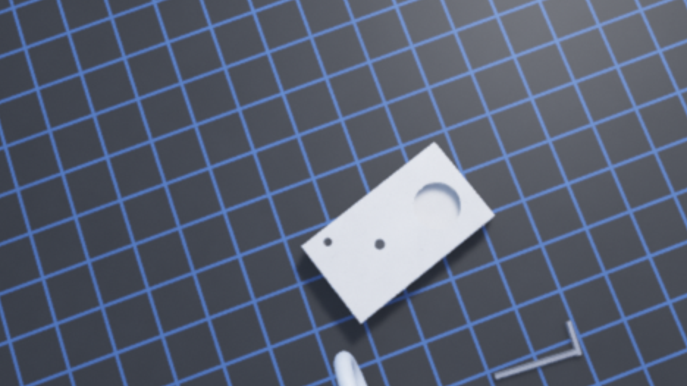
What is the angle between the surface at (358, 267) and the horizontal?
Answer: 0 deg
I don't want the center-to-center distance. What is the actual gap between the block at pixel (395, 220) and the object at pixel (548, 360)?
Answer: 0.077 m
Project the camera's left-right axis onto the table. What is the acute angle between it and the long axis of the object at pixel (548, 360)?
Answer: 16 deg
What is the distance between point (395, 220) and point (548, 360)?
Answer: 0.131 m
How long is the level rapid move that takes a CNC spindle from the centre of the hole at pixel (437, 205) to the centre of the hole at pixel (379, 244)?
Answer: 0.044 m
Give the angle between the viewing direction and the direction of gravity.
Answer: 9 deg
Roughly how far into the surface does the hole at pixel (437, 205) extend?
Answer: 0.007 m
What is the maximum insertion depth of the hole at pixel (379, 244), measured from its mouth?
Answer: 0.009 m
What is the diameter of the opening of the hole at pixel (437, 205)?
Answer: 0.030 m
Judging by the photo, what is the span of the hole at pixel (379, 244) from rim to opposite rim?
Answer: 0.007 m
